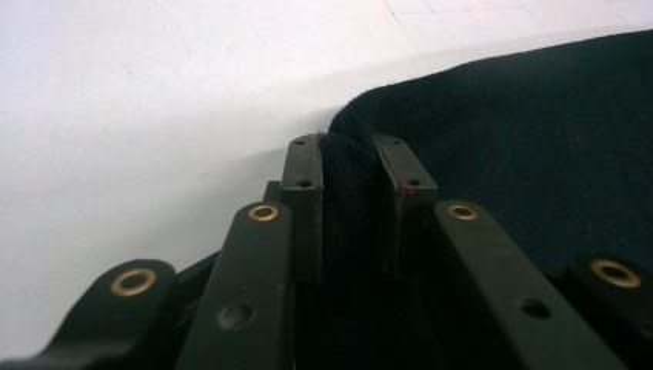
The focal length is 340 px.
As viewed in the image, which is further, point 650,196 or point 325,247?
point 650,196

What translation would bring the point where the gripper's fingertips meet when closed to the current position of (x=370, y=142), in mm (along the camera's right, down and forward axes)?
(9, -9, -2)

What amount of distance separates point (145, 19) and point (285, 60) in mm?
52

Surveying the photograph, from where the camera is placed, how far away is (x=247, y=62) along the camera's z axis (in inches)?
4.98

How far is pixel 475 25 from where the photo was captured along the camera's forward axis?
0.196 meters

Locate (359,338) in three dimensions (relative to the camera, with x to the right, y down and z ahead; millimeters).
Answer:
(8, 39, 86)

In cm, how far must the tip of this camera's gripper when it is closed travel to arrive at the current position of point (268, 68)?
5.3

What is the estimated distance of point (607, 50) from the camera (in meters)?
0.192

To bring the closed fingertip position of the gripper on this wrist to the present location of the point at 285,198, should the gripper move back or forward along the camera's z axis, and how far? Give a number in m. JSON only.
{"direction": "back", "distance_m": 0.028}

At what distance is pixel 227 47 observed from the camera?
0.416 feet

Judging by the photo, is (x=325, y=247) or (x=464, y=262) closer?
(x=464, y=262)

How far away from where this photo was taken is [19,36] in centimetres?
10.2

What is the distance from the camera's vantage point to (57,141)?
0.092 metres

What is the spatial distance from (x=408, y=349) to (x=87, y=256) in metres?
0.084

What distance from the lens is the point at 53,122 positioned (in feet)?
0.308

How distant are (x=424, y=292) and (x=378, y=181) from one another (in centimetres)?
3.2

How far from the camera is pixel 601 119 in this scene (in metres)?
0.170

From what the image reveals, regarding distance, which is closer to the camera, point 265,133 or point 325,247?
point 325,247

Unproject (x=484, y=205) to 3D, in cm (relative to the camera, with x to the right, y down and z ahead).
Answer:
(5.5, 0.7, 11.6)

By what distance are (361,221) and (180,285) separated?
0.048m

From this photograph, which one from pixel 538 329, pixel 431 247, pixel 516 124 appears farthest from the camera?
pixel 516 124

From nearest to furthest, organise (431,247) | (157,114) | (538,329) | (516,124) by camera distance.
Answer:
(538,329), (431,247), (157,114), (516,124)

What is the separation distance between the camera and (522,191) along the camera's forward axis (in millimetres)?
127

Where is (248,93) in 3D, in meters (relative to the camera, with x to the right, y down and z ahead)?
(-0.028, -0.033, 0.120)

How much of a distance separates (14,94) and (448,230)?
121 mm

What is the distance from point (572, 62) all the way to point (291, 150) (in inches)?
6.72

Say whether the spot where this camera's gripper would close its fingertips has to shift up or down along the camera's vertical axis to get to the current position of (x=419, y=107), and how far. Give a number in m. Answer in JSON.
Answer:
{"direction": "up", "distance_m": 0.024}
